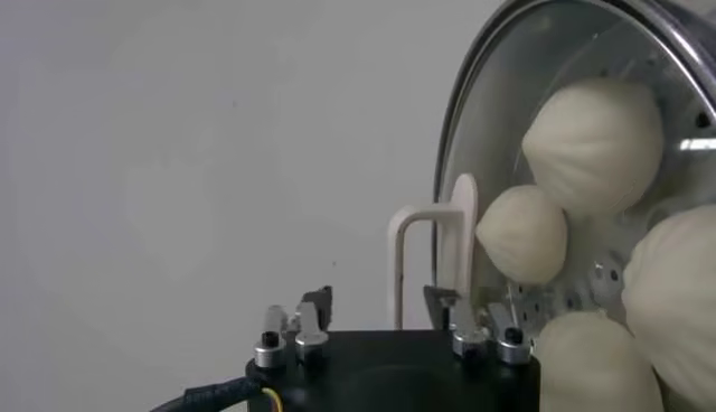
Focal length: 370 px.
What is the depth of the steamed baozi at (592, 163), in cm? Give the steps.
Real span ≈ 7.1 cm
Edges: (592, 78), (592, 214)
Span in pixels = 214 - 78 = 136 px
Depth = focal length × real span / span in pixels = 370 × 7.1 / 136 = 19.3 cm
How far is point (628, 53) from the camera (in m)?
0.197
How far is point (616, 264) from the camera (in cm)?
21.3
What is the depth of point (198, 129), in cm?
50.3
